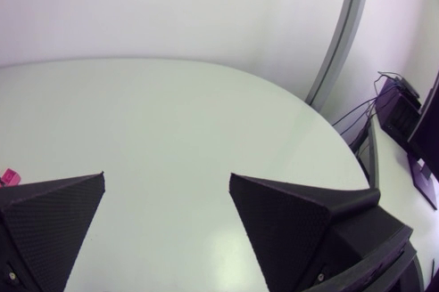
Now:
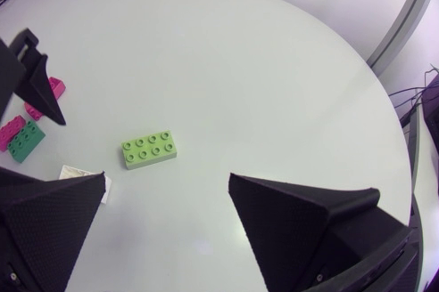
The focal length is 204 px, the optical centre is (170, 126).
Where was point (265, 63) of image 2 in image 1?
[188, 139]
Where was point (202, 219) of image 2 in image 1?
[135, 281]
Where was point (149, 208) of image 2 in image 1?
[92, 275]
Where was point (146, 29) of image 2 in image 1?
[84, 121]
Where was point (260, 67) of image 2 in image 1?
[183, 144]
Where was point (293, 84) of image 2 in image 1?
[216, 153]
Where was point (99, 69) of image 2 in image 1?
[46, 162]
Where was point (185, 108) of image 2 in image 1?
[114, 193]
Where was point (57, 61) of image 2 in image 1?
[13, 152]
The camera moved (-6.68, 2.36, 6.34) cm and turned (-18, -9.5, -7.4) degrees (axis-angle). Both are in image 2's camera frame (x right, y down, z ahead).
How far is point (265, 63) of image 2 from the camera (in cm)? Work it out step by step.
In image 1: (188, 139)
Lens distortion: too large to triangulate
Depth ≈ 34.1 cm
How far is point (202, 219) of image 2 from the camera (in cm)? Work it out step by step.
In image 1: (135, 281)
Lens distortion: too large to triangulate
Depth ≈ 22.0 cm
